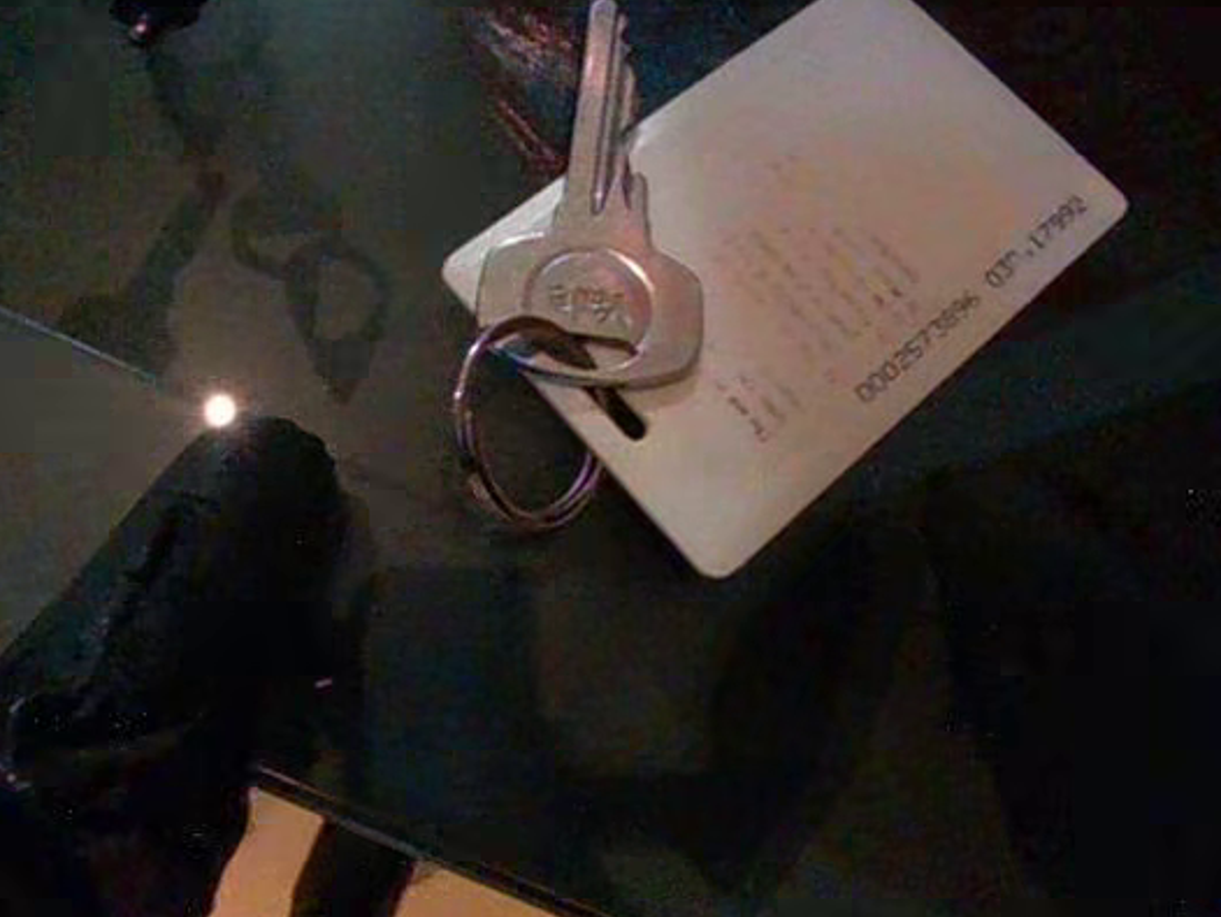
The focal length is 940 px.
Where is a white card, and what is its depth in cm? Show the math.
Position in the image: (867, 205)
Endpoints: (659, 110), (923, 397)
Size in pixels = √((923 − 659)² + (397 − 110)²) = 390 px
Real size ≈ 5.0 cm
Depth = focal length × real size ÷ size in pixels = 940 × 5.0 ÷ 390 = 12.1 cm
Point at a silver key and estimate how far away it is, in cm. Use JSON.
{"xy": [593, 275], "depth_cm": 11.2}
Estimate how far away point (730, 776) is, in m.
0.11
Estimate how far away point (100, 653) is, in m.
0.06
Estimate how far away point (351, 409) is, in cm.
11.4
